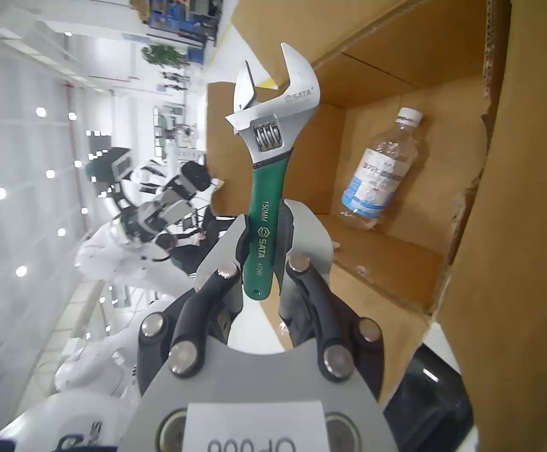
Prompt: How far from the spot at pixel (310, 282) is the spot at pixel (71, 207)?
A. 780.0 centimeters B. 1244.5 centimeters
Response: A

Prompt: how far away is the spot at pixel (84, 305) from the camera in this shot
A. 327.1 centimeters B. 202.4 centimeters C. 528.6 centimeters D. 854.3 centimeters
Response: C

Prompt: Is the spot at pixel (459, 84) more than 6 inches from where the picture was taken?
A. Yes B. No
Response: A

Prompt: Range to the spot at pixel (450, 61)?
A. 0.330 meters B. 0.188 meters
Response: B

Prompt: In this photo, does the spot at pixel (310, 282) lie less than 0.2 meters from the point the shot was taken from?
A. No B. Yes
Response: B

